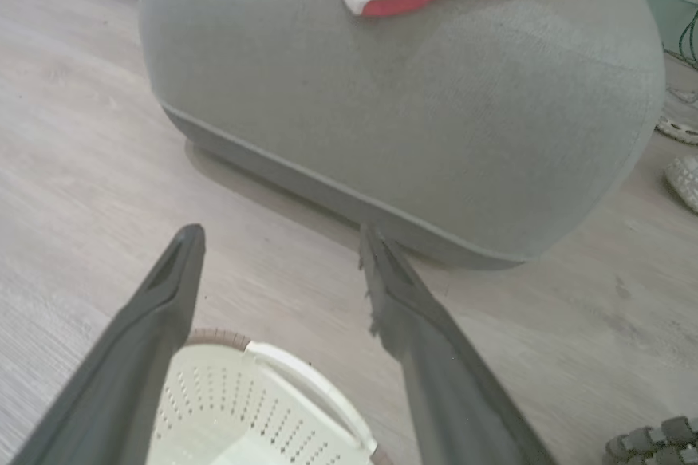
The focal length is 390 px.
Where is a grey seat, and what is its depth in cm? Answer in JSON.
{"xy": [399, 112], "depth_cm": 39.6}
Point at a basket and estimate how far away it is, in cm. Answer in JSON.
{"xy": [264, 423], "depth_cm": 37.6}
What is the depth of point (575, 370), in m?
0.499
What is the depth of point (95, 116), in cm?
71.6
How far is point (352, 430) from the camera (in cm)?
27.8
